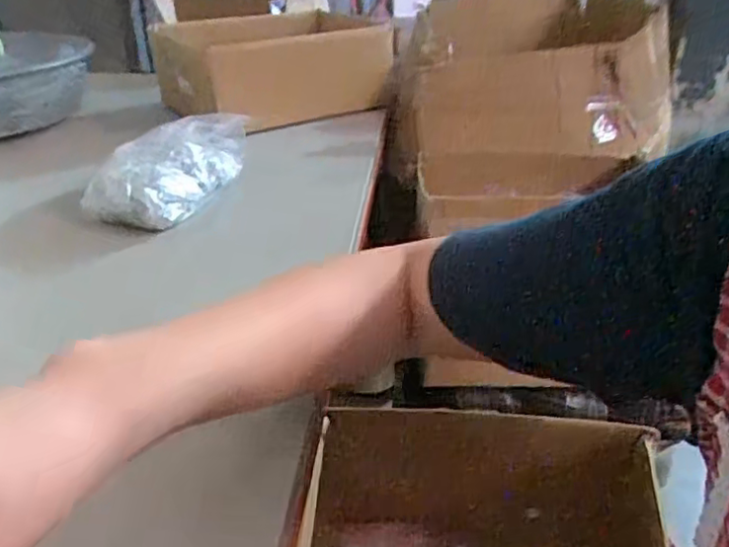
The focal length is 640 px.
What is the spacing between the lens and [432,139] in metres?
0.897

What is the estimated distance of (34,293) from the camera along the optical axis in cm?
58.4

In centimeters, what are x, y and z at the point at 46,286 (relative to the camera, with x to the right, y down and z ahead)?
(-29.1, 1.2, 58.3)

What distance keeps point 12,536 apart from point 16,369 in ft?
1.438

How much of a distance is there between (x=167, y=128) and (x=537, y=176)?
50.9cm

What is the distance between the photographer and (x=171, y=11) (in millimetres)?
1195

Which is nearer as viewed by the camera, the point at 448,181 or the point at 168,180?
the point at 168,180

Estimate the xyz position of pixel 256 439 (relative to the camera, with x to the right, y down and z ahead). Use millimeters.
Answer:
(-63, 97, 370)

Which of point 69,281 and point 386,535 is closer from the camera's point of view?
point 386,535

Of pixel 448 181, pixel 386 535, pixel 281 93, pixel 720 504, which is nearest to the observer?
pixel 720 504

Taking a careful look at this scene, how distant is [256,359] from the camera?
0.335 metres

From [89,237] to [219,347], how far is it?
0.356m

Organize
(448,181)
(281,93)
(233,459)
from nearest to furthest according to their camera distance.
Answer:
(233,459) → (448,181) → (281,93)

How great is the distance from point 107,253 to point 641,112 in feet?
2.552

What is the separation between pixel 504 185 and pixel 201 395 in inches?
26.94

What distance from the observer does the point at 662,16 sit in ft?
3.084

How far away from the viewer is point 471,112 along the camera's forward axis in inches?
34.97

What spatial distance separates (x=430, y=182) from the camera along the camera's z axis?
2.812ft

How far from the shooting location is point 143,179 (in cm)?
61.6

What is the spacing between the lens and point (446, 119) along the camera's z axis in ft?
2.877

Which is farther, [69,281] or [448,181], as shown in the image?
[448,181]

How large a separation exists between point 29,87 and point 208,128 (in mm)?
330

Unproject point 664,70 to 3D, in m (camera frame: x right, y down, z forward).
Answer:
(0.451, -0.305, 0.957)
